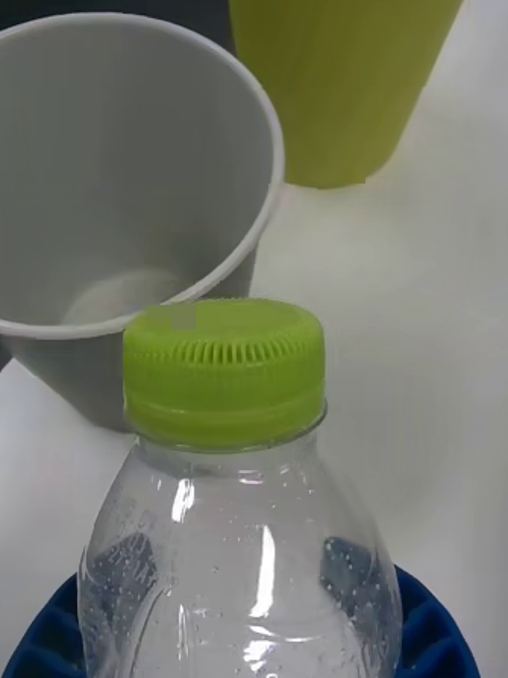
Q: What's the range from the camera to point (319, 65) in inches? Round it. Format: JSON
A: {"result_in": 18}
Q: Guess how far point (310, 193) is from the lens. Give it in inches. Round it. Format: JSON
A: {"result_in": 23}
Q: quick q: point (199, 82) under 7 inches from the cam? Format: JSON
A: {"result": false}
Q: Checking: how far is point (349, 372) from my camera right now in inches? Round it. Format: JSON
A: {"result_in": 20}
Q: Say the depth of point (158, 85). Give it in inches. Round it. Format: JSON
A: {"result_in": 15}
